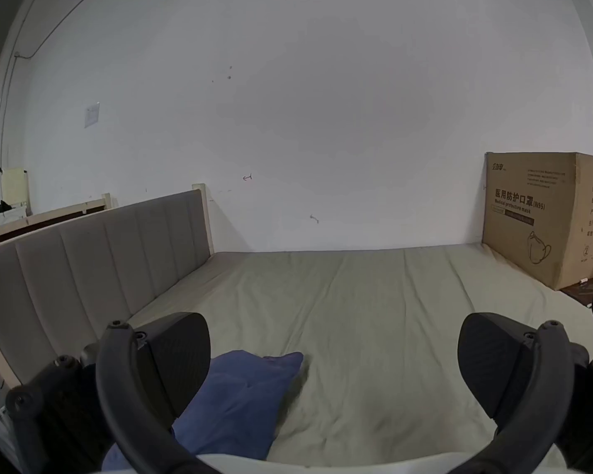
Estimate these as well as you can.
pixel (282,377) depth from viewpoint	17 in
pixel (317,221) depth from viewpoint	46 in
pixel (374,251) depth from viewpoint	44 in
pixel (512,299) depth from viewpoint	21 in
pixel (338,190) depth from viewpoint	43 in
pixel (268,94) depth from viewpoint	40 in
